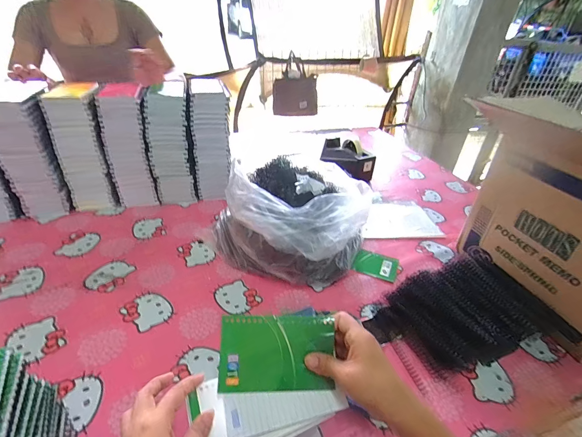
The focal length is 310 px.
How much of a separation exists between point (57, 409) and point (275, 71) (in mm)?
1828

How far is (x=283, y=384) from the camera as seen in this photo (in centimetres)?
35.0

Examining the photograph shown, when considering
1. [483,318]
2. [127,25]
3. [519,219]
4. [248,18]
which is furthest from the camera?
[248,18]

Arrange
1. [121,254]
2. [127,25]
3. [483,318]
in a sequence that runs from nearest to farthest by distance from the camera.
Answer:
1. [483,318]
2. [121,254]
3. [127,25]

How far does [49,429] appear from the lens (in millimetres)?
319

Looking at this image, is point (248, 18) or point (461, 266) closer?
point (461, 266)

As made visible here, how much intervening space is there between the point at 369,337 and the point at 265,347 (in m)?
0.118

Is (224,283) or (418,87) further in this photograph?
(418,87)

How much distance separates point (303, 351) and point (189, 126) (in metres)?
0.605

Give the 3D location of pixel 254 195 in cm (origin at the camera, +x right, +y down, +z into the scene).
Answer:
(-6.7, -4.2, 57.8)

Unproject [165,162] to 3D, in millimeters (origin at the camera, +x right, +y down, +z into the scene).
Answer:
(-310, -140, 778)

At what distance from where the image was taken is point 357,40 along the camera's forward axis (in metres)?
1.976

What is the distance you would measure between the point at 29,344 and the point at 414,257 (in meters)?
0.747

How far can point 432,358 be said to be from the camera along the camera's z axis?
1.648 feet

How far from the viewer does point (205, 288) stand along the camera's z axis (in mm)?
608

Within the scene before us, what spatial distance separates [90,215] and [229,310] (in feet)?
1.562

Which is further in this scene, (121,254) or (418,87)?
(418,87)

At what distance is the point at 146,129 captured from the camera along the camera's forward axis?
73.0 centimetres

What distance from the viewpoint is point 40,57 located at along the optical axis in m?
1.072

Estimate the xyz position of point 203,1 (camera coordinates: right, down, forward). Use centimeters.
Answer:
(-45.7, -112.9, 163.3)

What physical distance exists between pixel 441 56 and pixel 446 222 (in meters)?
1.716

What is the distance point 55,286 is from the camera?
587 millimetres

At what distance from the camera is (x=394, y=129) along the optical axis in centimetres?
261.9
